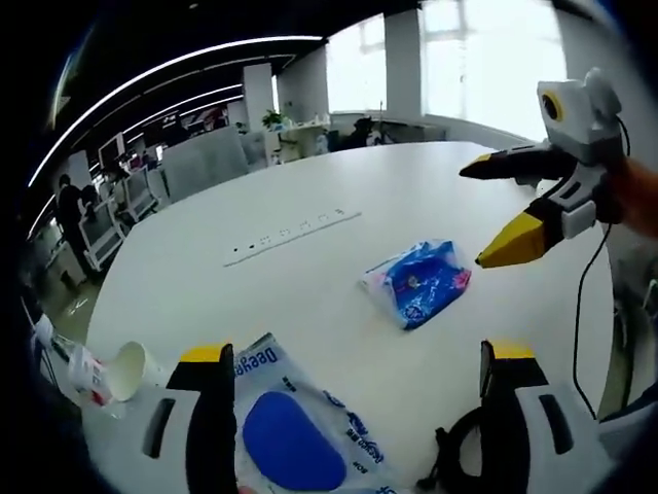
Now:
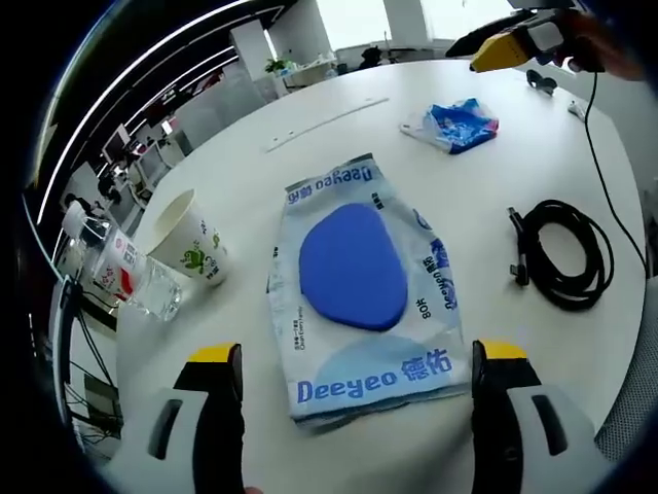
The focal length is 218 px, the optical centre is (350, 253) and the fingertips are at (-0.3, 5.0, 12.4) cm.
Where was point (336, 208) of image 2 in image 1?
[257, 398]
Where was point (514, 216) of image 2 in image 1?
[438, 438]
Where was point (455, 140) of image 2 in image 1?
[414, 312]
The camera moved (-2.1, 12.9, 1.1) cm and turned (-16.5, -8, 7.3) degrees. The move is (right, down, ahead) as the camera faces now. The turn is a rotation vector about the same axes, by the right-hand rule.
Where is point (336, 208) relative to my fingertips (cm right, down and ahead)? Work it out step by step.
Same point in image 1: (257, 398)
Lens distortion: too large to triangulate
Depth by eye ≈ 19.6 cm
Right of the camera = (x - centre x) · depth / focal length = (336 - 350) · 19.6 / 218 = -1.3 cm
Down from the camera = (y - centre y) · depth / focal length = (208 - 253) · 19.6 / 218 = -4.0 cm
Offset = (right, down, depth) - fingertips = (-1.3, -4.0, 19.6) - (-0.3, 5.0, 12.4) = (-1.0, -9.0, 7.2) cm
If I closed now, would that point be between the fingertips? no
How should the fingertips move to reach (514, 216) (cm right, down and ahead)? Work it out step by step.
Same point in image 1: (438, 438)
Lens distortion: too large to triangulate
Depth by eye ≈ 13.2 cm
Right of the camera ≈ 12.7 cm
Down from the camera ≈ -2.9 cm
Offset = (right, down, depth) - fingertips = (12.7, -2.9, 13.2) - (-0.3, 5.0, 12.4) = (13.0, -7.9, 0.8) cm
If I closed now, would that point be between the fingertips? no
